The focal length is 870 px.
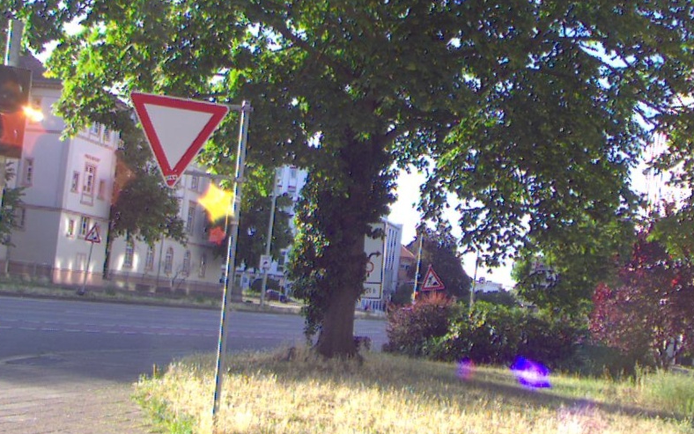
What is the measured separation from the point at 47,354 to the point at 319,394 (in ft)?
20.2

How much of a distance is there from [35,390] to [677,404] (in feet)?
33.9

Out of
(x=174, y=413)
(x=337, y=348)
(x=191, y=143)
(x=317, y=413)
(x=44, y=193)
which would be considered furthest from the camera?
(x=44, y=193)

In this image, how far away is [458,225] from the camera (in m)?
10.8

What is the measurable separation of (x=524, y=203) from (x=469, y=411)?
271 centimetres

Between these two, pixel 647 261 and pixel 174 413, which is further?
pixel 647 261

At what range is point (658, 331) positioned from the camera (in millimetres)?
17305

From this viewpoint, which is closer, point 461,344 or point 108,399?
point 108,399

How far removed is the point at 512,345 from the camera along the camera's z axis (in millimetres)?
21547

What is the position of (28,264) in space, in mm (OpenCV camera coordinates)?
(-21239, 3083, 57712)

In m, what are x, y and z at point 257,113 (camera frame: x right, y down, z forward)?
(-0.96, -1.06, 9.42)

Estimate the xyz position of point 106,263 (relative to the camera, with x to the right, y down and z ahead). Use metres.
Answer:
(-18.11, 3.43, 65.04)

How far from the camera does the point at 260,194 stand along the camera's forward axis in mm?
12914

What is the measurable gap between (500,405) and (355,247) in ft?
15.5

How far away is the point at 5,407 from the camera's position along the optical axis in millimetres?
9002

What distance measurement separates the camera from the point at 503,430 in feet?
30.4

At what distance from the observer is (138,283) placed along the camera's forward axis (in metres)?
75.6

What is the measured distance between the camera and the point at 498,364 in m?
21.0

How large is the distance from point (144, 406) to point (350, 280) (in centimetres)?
706

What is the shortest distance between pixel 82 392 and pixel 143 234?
53.2 m

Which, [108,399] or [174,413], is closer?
[174,413]

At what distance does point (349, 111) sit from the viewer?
9.40 meters

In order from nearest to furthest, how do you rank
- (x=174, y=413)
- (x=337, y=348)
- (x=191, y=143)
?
(x=191, y=143) → (x=174, y=413) → (x=337, y=348)
